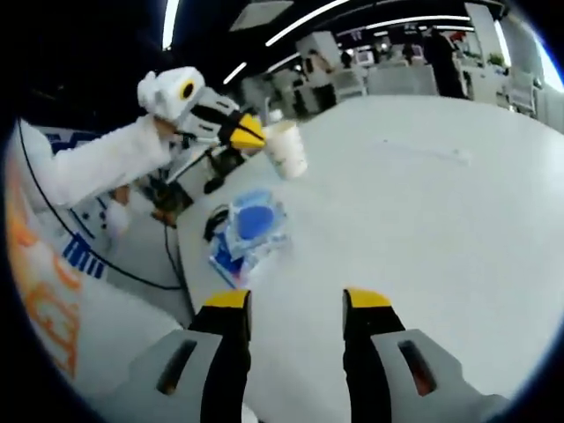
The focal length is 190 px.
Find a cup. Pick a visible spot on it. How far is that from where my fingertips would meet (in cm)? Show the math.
Where the fingertips would meet: at (307, 281), depth ≈ 12.8 cm
Cup: at (285, 149), depth ≈ 26.4 cm
Ahead = object depth - fingertip depth = 26.4 - 12.8 = 13.6 cm
Right of the fingertips ≈ -2.0 cm
Down from the fingertips ≈ -13.8 cm
Straight-line distance = √(ahead² + right² + down²) = √(13.6² + (-2.0)² + (-13.8)²) = 19.5 cm
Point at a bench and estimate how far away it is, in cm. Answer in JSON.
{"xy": [423, 203], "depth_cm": 25.0}
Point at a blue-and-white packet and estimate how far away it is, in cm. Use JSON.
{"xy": [249, 226], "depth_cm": 34.2}
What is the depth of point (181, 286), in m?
0.335
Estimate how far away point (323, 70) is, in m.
2.620
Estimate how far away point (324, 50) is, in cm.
259.6
